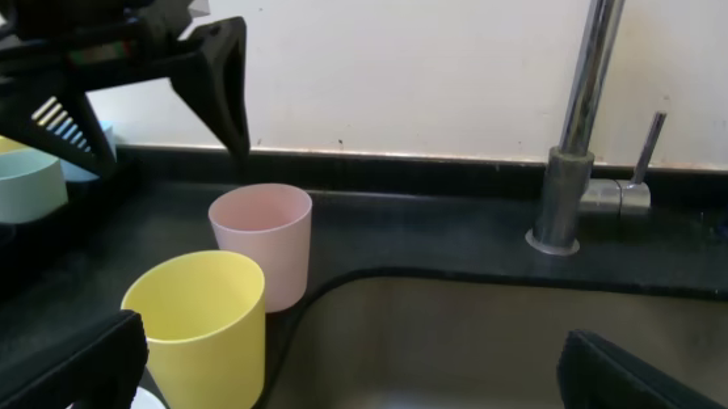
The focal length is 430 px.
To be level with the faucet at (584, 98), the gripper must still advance 0.276 m.
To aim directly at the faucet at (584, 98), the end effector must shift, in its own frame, down.
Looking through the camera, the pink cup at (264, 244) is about 0.300 m away.
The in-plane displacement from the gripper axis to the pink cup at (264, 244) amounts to 0.065 m to the left and 0.100 m down.
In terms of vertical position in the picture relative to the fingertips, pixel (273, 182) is further up.
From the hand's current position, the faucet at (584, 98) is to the right.
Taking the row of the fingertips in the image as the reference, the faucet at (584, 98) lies above it.
